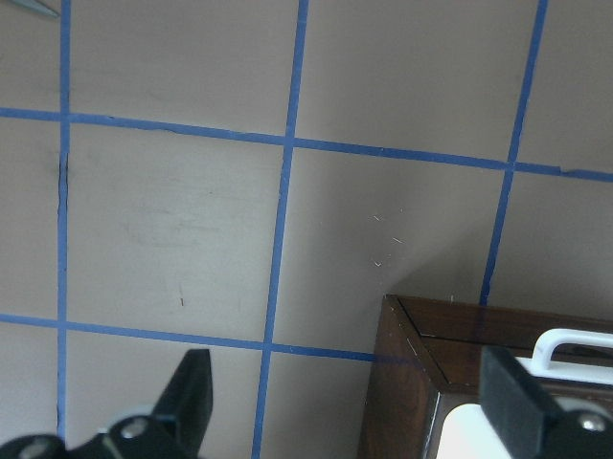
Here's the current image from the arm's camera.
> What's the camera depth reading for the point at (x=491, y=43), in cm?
46.2 centimeters.
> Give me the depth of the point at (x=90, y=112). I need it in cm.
47.2 centimeters.
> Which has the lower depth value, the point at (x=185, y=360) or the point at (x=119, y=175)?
The point at (x=185, y=360).
